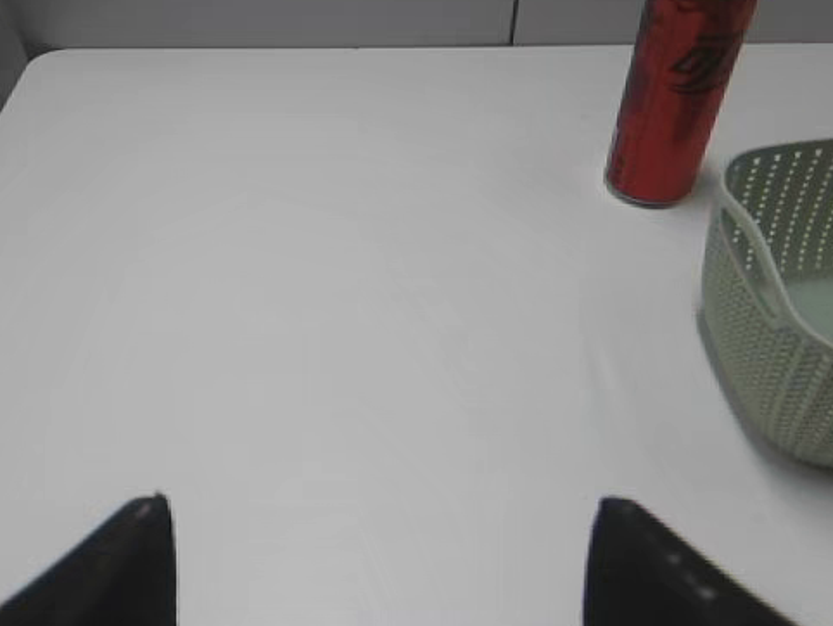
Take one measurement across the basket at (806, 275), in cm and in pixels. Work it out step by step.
Actual size ≈ 16.4 cm
Edges: (807, 142), (807, 460)
Size in pixels = 460 − 142 = 318 px
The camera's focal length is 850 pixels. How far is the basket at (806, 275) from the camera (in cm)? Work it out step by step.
Distance from the camera = focal length × actual size ÷ size in pixels = 850 × 16.4 ÷ 318 = 43.8 cm
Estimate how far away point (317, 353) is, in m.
0.46
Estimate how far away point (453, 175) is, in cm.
57.0
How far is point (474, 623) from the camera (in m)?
0.36
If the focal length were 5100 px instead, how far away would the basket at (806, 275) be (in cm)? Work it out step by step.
Distance from the camera = focal length × actual size ÷ size in pixels = 5100 × 16.4 ÷ 318 = 263.0 cm
